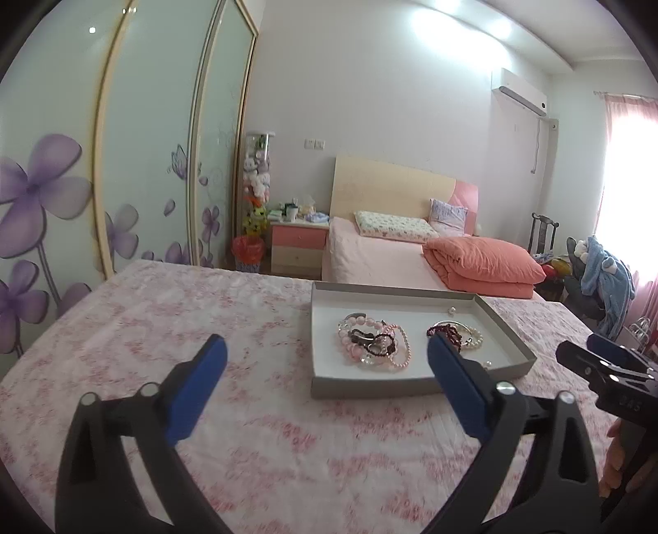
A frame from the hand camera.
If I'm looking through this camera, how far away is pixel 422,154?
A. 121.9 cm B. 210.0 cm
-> B
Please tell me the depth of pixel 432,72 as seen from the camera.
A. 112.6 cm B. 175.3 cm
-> B
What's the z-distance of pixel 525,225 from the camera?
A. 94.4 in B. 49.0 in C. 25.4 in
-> A
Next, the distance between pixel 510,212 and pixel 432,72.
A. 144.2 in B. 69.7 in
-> B
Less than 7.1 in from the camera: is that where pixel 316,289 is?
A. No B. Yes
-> A
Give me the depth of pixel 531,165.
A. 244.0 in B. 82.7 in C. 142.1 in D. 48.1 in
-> B
